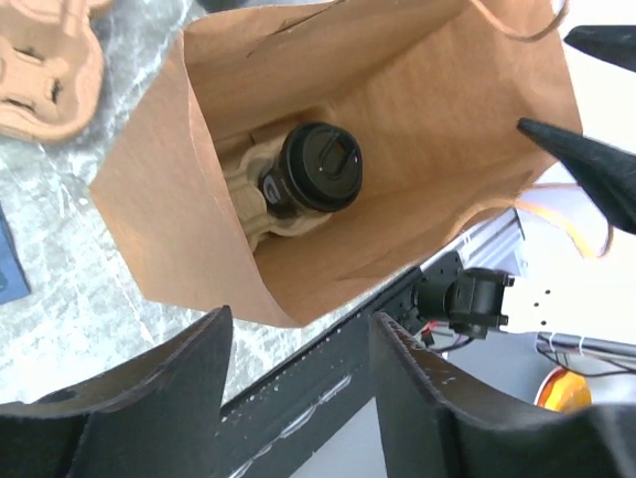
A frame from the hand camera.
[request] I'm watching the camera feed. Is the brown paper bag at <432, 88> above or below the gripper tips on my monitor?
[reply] above
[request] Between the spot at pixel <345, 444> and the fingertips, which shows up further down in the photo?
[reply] the spot at pixel <345, 444>
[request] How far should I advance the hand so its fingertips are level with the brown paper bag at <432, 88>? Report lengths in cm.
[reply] 27.7
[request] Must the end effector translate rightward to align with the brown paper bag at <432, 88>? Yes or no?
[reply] yes
